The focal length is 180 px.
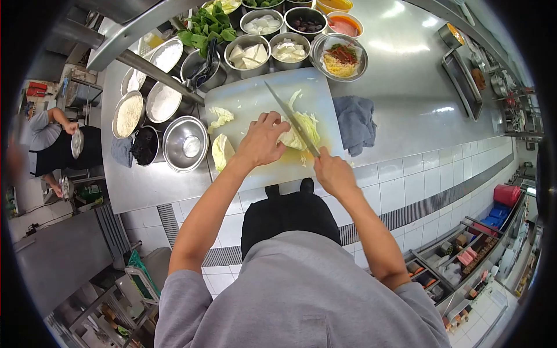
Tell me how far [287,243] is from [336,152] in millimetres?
298

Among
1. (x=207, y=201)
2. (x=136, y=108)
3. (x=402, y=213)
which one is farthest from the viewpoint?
(x=402, y=213)

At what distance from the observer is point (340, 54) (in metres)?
0.417

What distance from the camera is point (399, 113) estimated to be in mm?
512

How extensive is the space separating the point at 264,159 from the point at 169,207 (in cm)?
155.5

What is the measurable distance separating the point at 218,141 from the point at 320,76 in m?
0.371

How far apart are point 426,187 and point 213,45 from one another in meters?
2.129

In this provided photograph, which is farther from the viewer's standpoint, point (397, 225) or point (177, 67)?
point (397, 225)

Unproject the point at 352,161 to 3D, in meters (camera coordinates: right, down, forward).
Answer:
(0.242, -0.068, 0.544)

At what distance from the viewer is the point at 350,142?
0.519 meters

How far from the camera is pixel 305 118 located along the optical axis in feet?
1.559

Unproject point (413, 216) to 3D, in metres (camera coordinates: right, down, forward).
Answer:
(1.478, 0.380, 1.497)

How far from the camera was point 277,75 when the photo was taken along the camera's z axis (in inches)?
19.09

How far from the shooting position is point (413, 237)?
1.455 metres

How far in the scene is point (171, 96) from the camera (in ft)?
1.603

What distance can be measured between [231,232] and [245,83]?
123.1 cm

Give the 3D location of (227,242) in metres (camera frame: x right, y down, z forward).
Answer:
(-0.457, 0.549, 1.503)

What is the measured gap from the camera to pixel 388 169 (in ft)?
4.511

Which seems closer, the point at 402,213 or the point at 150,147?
the point at 150,147

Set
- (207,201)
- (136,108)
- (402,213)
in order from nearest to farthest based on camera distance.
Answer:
1. (207,201)
2. (136,108)
3. (402,213)

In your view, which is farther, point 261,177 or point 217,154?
point 261,177

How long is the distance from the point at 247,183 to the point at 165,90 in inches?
17.79

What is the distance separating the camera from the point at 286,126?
404 millimetres
